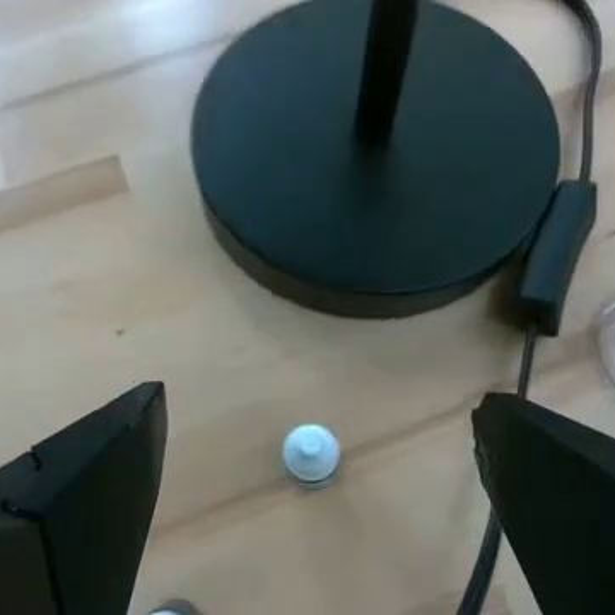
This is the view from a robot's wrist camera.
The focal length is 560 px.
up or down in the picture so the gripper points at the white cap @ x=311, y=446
down
